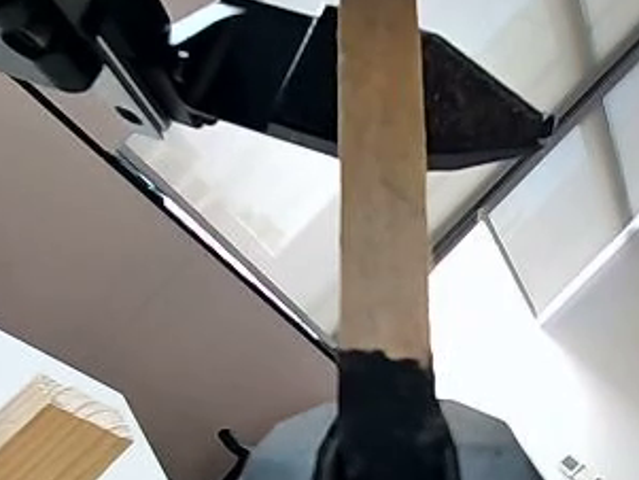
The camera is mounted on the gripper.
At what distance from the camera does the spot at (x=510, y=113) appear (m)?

0.169

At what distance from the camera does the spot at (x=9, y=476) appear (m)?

0.193

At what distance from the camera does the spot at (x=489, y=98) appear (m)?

0.167

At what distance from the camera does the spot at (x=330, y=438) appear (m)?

0.081

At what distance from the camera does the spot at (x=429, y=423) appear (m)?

0.083

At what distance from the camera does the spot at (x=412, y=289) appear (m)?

0.094

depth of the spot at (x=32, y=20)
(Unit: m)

0.165

